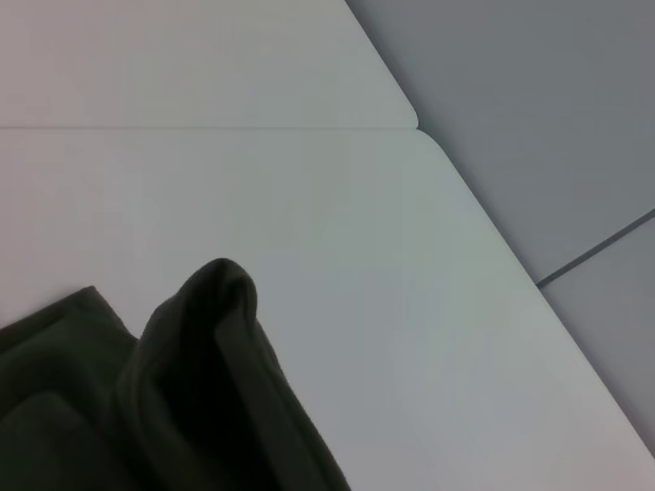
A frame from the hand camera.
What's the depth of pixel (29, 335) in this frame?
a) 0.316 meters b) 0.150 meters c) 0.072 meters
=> a)
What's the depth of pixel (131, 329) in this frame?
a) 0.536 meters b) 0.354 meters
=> b)
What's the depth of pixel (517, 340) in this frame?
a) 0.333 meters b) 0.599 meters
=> b)
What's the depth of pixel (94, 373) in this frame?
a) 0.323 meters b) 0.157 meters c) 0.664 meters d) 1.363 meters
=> a)
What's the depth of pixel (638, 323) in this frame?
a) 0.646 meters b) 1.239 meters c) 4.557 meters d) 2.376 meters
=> a)
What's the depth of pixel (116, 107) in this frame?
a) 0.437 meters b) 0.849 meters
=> a)
